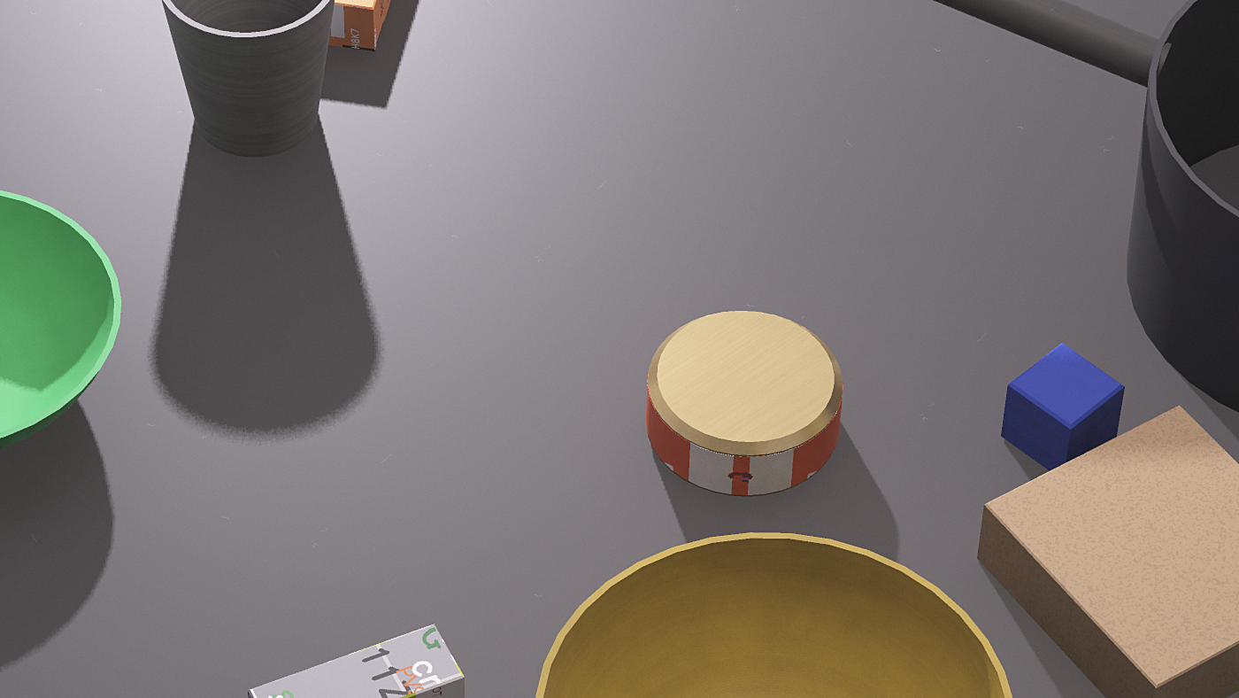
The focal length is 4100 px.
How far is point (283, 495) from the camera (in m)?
1.772
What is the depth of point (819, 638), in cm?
168.8
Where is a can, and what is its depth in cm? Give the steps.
Pixel: (743, 403)
Endpoints: (647, 399), (841, 407)
Apparent size = √((841 - 647)² + (407 - 399)²) = 194 px
True size ≈ 8.4 cm
Depth = focal length × true size / apparent size = 4100 × 8.4 / 194 = 177.5 cm
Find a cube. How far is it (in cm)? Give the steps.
Pixel: (1061, 408)
Endpoints: (1029, 456), (1094, 366)
Apparent size = √((1094 - 1029)² + (456 - 366)²) = 111 px
True size ≈ 4.9 cm
Depth = focal length × true size / apparent size = 4100 × 4.9 / 111 = 181.0 cm
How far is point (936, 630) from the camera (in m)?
1.660
